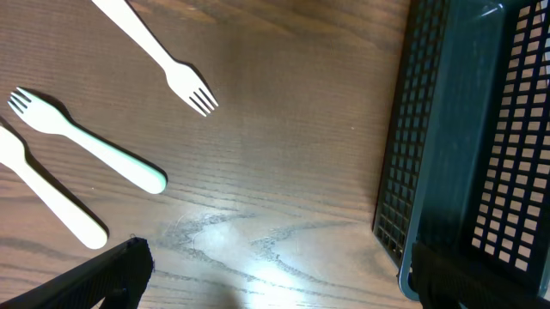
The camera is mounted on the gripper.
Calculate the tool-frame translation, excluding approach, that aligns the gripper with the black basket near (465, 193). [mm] Shift 205mm right and 98mm down.
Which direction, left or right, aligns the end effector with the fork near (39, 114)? From what I can see, left.
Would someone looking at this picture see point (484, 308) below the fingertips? Yes.
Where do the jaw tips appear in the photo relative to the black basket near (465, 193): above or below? The jaw tips appear below the black basket near (465, 193) in the photo.
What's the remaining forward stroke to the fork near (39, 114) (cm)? Approximately 17.0cm.
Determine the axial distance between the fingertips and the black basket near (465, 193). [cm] The black basket near (465, 193): 18.2cm.
